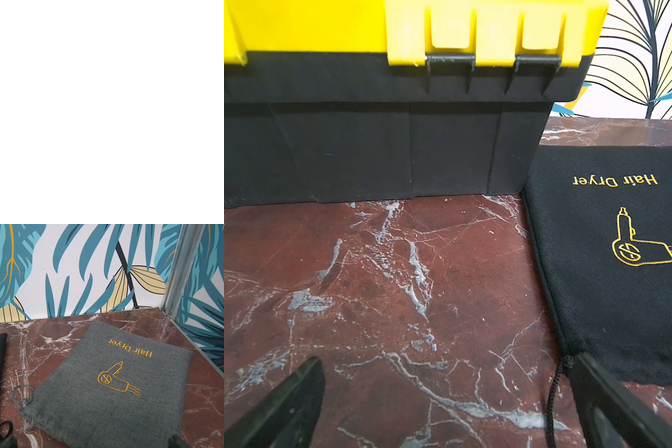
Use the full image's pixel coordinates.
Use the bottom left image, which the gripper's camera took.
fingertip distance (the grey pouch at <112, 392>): 14.7 cm.
